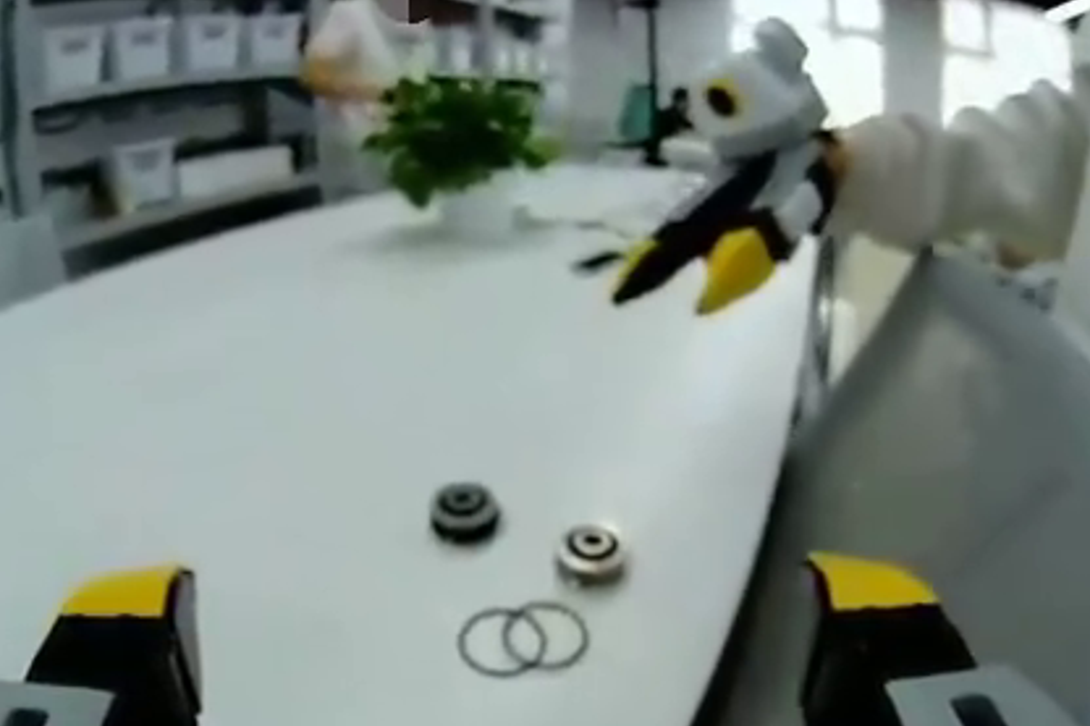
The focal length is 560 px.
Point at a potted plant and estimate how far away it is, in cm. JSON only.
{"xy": [451, 134], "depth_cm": 91.8}
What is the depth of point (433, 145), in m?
0.931
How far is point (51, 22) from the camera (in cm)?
168.2
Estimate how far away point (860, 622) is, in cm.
6.8
